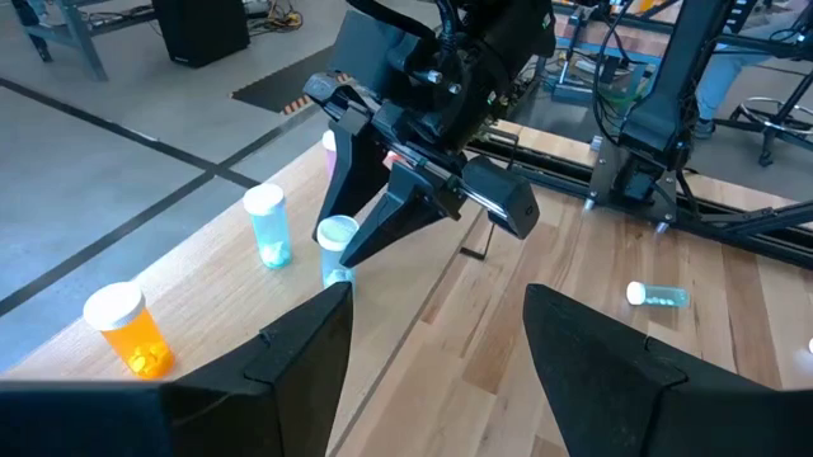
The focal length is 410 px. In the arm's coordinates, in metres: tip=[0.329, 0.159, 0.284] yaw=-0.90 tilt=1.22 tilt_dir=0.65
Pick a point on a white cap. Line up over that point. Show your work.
White cap: at (114, 305)
Spot straight below the gripper: below the picture
Gap right in the picture: about -0.160 m
Gap up in the picture: about 0.066 m
Picture right, in the arm's axes = (cos(yaw), sin(yaw)) = (cos(-0.90), sin(-0.90)) = (0.622, -0.783)
Picture up, in the arm's axes = (-sin(yaw), cos(yaw)) = (0.783, 0.622)
Move = gap right * picture right + gap up * picture up = -0.160 * (0.622, -0.783) + 0.066 * (0.783, 0.622) = (-0.048, 0.166) m
Target = tip + move = (0.329, 0.159) + (-0.048, 0.166) = (0.281, 0.325) m
Distance to move = sqrt((-0.048)^2 + 0.166^2) = 0.173 m
Lined up already (within 0.02 m)? 0.173 >= 0.02, so no
